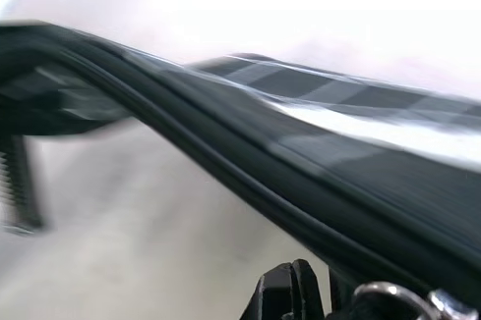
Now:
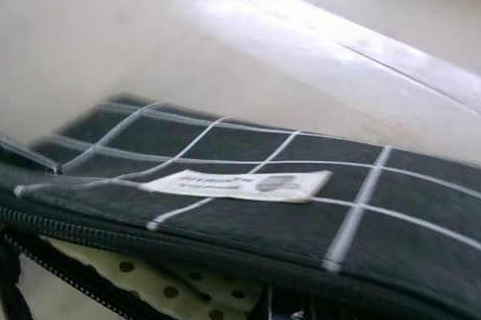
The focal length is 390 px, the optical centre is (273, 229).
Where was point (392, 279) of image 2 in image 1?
on the gripper
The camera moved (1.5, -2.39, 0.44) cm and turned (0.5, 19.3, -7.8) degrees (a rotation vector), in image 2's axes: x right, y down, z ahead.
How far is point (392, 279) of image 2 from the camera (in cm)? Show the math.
In image 1: it moves with the camera, so can't triangulate
Depth by eye ~ 6.8 cm
